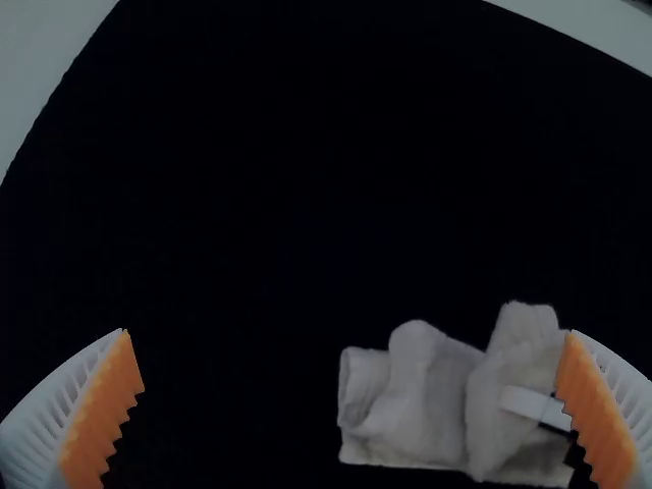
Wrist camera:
How far is the point at (549, 463) from where the picture was taken, in cm? Format: JSON
=> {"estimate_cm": 35.3}
How far is the point at (418, 424) from where the picture was taken, in cm? Format: JSON
=> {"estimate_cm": 33.7}
How far is the point at (338, 384) from where the picture was taken, in cm? Format: JSON
=> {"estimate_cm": 37.7}
How far is the point at (343, 426) from where the picture was taken, in cm? Format: JSON
=> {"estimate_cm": 35.8}
